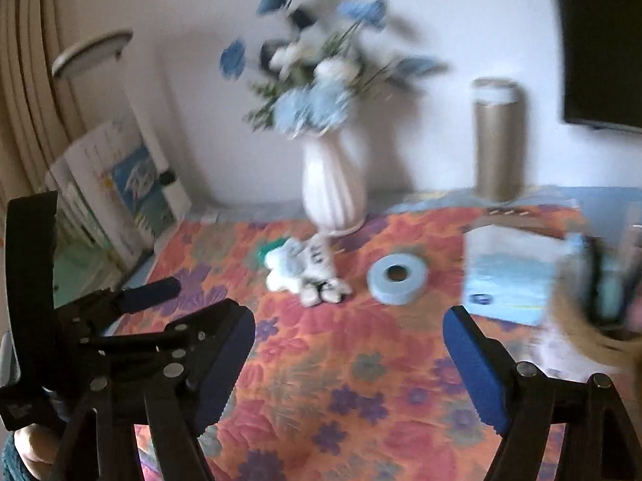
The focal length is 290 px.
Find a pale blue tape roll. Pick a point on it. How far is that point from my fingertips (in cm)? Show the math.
Where the fingertips would meet: at (349, 313), depth ~ 12.9 cm
Pale blue tape roll: at (391, 293), depth ~ 30.8 cm
Forward = object depth - fingertip depth = 30.8 - 12.9 = 17.9 cm
Right of the fingertips ~ 4.8 cm
Down from the fingertips ~ 2.9 cm
Total distance = sqrt(forward**2 + right**2 + down**2) = sqrt(17.9**2 + 4.8**2 + 2.9**2) = 18.8 cm
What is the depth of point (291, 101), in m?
0.324
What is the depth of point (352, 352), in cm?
28.0
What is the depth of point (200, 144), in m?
0.525
